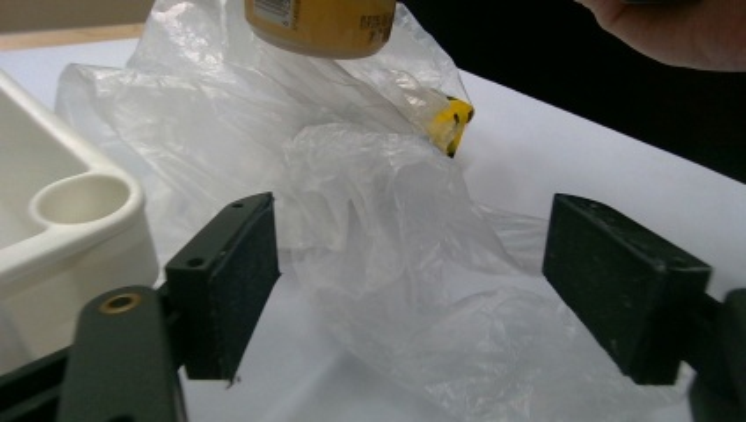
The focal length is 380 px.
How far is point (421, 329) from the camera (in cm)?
15.4
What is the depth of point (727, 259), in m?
0.23
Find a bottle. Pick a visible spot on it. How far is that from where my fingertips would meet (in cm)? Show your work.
Where the fingertips would meet: pixel (407, 232), depth ≈ 11.2 cm
Bottle: pixel (322, 29), depth ≈ 14.0 cm
Forward = object depth - fingertip depth = 14.0 - 11.2 = 2.8 cm
Right of the fingertips ≈ -2.9 cm
Down from the fingertips ≈ -7.3 cm
Straight-line distance = √(forward² + right² + down²) = √(2.8² + (-2.9)² + (-7.3)²) = 8.3 cm
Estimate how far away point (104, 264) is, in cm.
7.4
